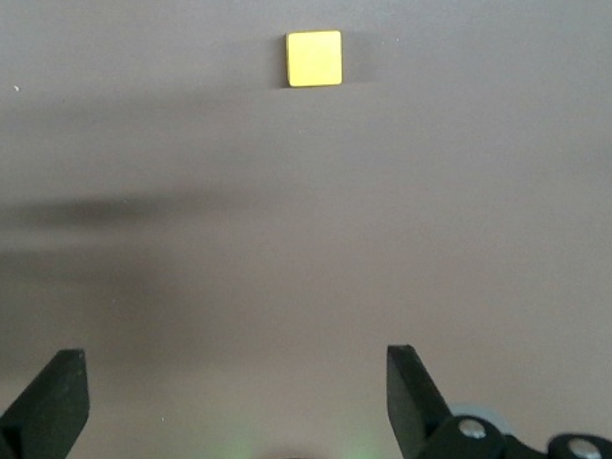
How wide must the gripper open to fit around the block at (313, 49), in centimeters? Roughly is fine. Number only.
5
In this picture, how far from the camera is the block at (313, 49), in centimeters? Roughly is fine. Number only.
48
